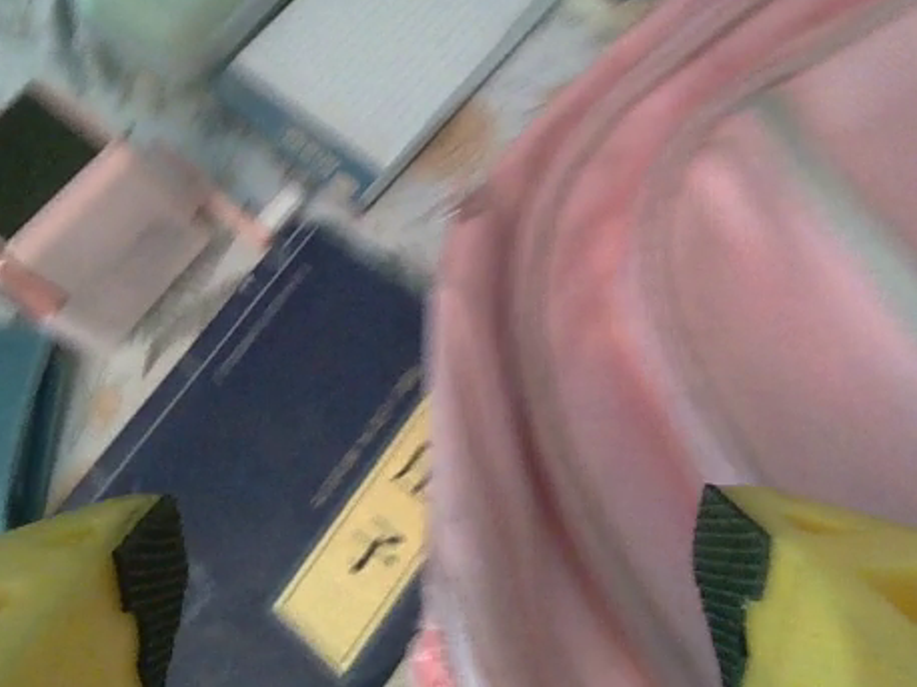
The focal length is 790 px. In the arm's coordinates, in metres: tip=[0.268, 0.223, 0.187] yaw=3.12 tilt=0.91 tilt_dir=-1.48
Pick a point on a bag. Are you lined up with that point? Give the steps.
Bag: at (825, 249)
Where the gripper would land if it went straight down: (492, 565)
Error right in the image ≈ 0.078 m
Error up in the image ≈ 0.061 m
Image right, in the arm's axes = (cos(yaw), sin(yaw)) = (cos(3.12), sin(3.12)) = (-1.000, 0.022)
Image up, in the arm's axes = (-sin(yaw), cos(yaw)) = (-0.022, -1.000)
Move = error right × image right + error up × image up = 0.078 × (-1.000, 0.022) + 0.061 × (-0.022, -1.000) = (-0.079, -0.059) m
New position = tip + move = (0.268, 0.223) + (-0.079, -0.059) = (0.189, 0.164) m
Distance to move = √((-0.079)² + (-0.059)²) = 0.099 m
Lined up (within 0.02 m)? 0.099 ≥ 0.02, so no
